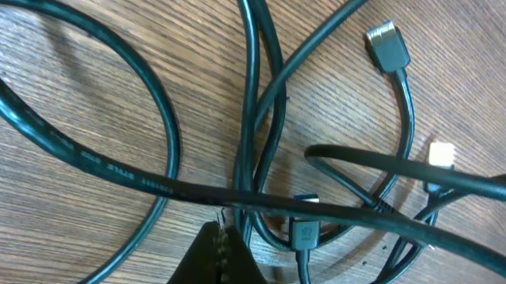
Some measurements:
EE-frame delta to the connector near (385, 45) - 80 mm to the right; 42 mm up; 85 mm forward.
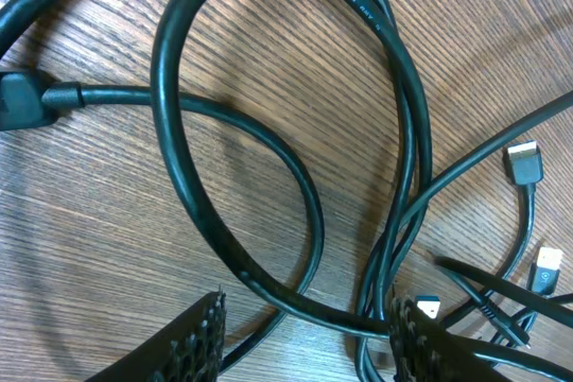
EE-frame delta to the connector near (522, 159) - 105 mm to the right; 12 mm up; 90 mm forward.
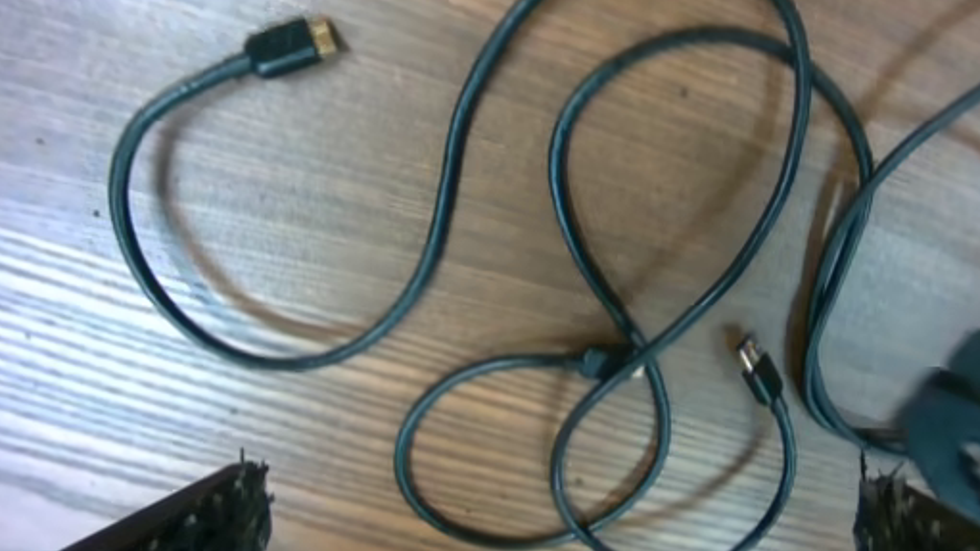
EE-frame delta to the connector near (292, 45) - 90 mm to the left; 54 mm up; 141 mm forward.
